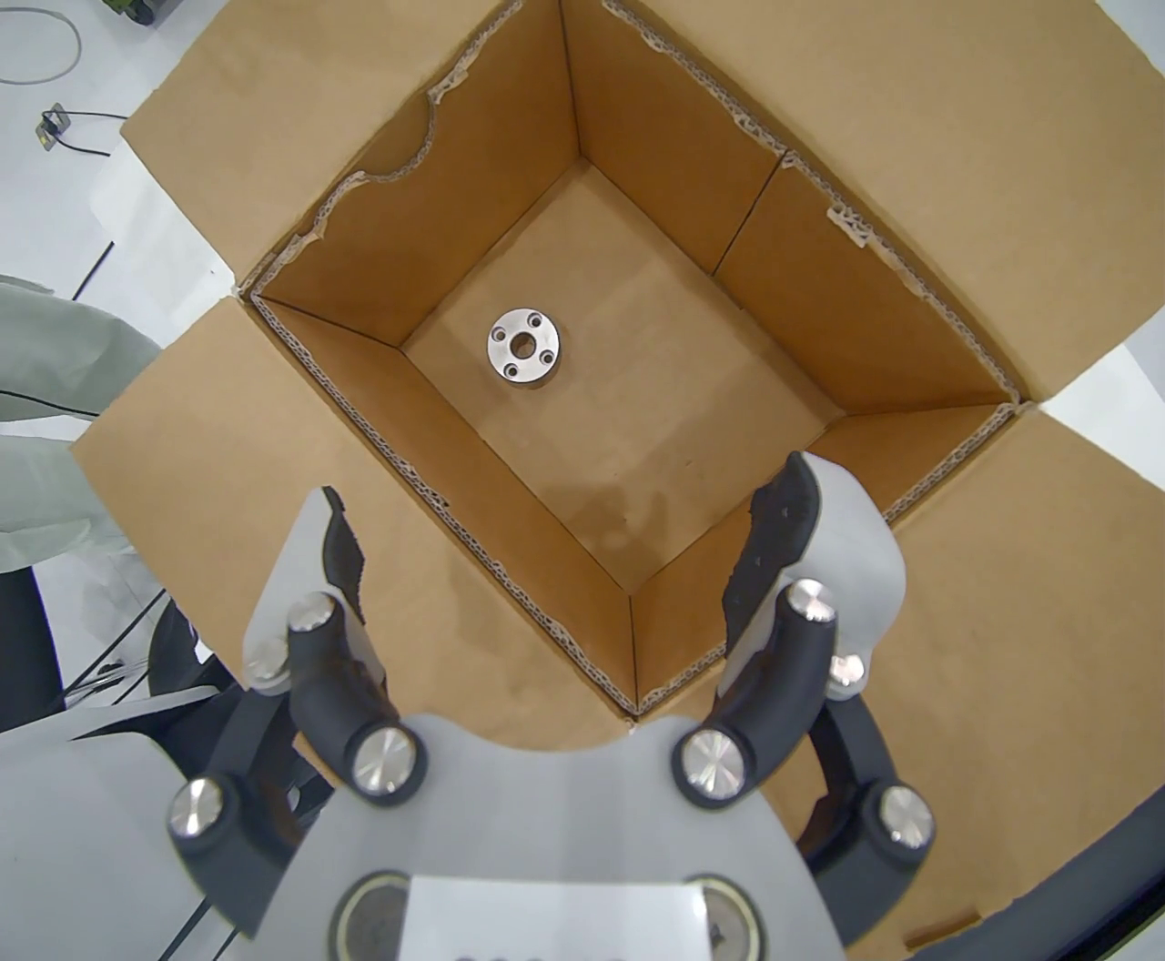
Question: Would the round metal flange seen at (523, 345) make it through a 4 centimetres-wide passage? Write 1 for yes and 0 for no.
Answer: 0

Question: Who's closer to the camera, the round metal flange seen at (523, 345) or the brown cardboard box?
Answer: the brown cardboard box

